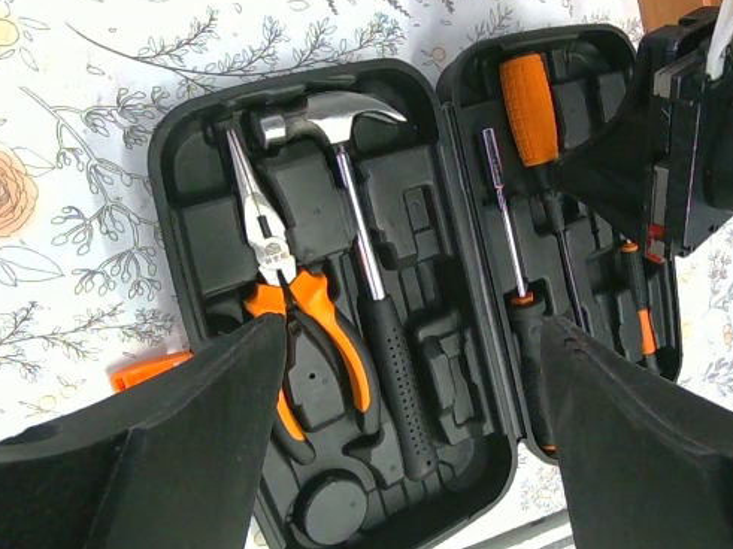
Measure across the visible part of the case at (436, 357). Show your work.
Physical span ≈ 25.2 cm
Opposite edges: (382, 59), (466, 523)
Apparent span = √((466 - 382)² + (523 - 59)²) = 472 px
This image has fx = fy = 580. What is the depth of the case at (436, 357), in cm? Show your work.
Depth = focal length · physical span / apparent span = 580 · 25.2 / 472 = 31.0 cm
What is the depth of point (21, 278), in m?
0.24
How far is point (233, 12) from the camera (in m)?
0.27
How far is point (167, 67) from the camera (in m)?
0.26
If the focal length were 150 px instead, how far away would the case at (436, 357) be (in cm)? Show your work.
Depth = focal length · physical span / apparent span = 150 · 25.2 / 472 = 8.0 cm
